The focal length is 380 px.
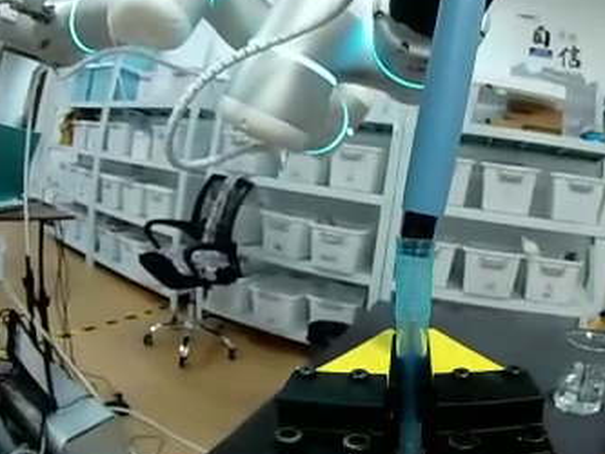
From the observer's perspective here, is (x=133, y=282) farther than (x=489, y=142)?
Yes

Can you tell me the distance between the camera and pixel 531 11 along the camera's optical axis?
75.30 inches

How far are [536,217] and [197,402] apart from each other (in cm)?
183.7

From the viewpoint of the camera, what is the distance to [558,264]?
4.909 feet

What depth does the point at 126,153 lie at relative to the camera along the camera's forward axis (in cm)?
280.1

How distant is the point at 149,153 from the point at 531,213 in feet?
8.375

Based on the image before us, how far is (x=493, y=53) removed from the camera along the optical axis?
2.048m

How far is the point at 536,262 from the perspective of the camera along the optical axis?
155.9cm

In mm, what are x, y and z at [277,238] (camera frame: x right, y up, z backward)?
(-144, -66, -2152)

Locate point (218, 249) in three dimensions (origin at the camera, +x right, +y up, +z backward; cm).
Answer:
(-41.3, -11.2, -184.6)

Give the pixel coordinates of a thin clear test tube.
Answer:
[409, 315]

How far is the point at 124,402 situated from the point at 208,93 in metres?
1.963

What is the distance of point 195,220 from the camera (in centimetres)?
218.6

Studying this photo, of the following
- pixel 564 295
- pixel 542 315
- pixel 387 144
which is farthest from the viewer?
pixel 387 144

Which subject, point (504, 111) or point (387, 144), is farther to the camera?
point (387, 144)

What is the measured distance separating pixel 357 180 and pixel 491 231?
0.822 meters

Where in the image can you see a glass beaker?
(585, 373)

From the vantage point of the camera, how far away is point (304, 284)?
2.345m

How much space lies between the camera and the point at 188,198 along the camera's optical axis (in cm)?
249.7
